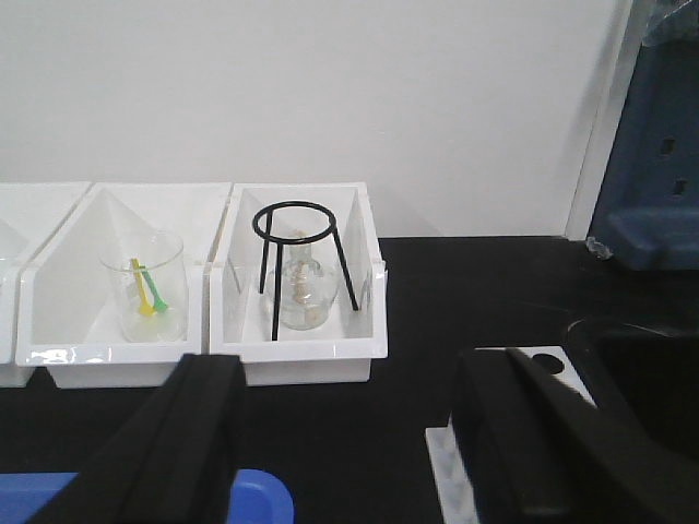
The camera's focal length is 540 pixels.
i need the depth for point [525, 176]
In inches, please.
Somewhere near 28.0 inches.
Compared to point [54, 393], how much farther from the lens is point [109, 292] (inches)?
4.5 inches.
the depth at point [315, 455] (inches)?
It's 17.7 inches away.
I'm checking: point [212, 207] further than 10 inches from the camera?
Yes
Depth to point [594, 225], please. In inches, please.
28.3 inches or so.
